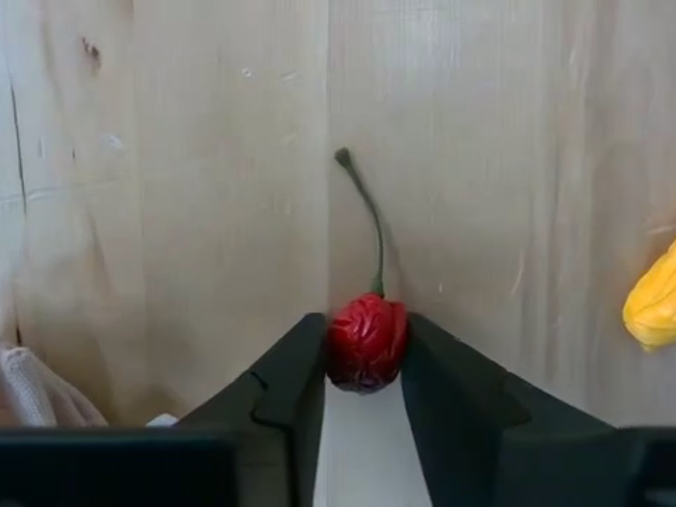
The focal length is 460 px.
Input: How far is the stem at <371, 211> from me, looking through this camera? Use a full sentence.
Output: In camera coordinates, the stem at <371, 211> has a depth of 10.2 cm.
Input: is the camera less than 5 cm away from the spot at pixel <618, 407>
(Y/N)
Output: N
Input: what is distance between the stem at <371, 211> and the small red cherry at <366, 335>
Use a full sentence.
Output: The distance from the stem at <371, 211> to the small red cherry at <366, 335> is 2.9 cm.
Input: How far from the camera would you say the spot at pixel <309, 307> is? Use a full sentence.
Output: The camera's distance to the spot at pixel <309, 307> comes out to 10.4 cm.
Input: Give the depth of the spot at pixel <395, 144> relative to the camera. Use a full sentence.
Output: Relative to the camera, the spot at pixel <395, 144> sits at a depth of 10.0 cm.
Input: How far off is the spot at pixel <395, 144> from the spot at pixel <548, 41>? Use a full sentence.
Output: The distance of the spot at pixel <548, 41> from the spot at pixel <395, 144> is about 3.9 cm.
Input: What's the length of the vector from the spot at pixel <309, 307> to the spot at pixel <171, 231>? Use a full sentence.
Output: From the spot at pixel <309, 307> to the spot at pixel <171, 231> it is 3.6 cm.
